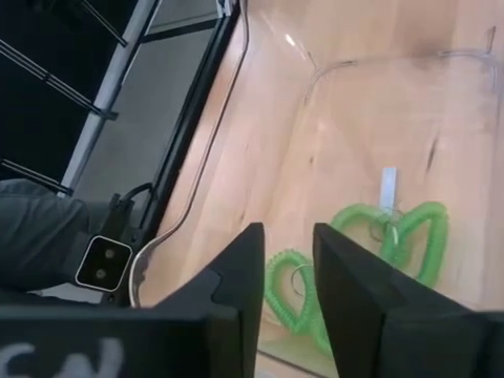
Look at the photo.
How should I move, left or right, to get my gripper in line with the light green spring keychains at column 400, row 236? Return JSON.
Answer:
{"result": "right"}
